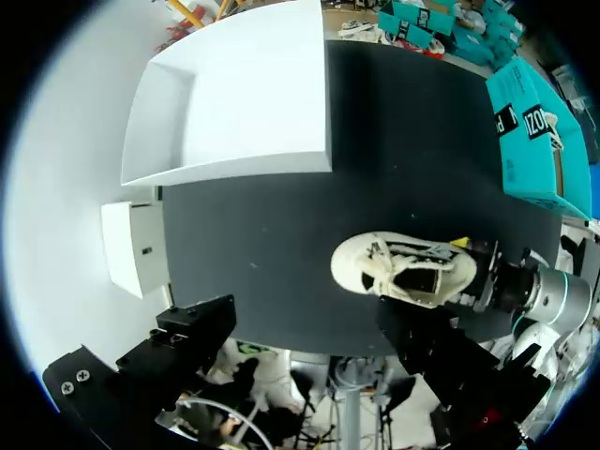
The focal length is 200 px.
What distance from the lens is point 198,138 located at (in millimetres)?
350

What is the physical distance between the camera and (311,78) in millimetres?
294

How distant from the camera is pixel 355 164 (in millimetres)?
312

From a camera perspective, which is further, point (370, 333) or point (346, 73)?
point (370, 333)

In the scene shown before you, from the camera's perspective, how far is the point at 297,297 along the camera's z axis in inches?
14.44

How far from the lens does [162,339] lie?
0.182 ft

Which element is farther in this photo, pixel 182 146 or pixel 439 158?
pixel 182 146

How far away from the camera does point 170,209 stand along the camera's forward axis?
0.390 metres

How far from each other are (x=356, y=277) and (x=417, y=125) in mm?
290

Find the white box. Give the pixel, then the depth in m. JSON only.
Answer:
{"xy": [234, 93], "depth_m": 0.321}

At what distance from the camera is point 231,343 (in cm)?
133.8

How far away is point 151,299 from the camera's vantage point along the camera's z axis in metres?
1.067

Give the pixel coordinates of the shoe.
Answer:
(404, 270)

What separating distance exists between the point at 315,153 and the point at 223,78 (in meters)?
0.351

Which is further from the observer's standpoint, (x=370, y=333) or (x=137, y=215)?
(x=137, y=215)

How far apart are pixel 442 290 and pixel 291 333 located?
0.315 metres

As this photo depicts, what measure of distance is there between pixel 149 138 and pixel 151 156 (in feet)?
0.136

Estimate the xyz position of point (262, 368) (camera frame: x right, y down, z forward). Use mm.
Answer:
(-355, 1132, 1307)

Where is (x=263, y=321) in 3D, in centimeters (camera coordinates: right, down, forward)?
(-9.0, 19.6, 39.1)
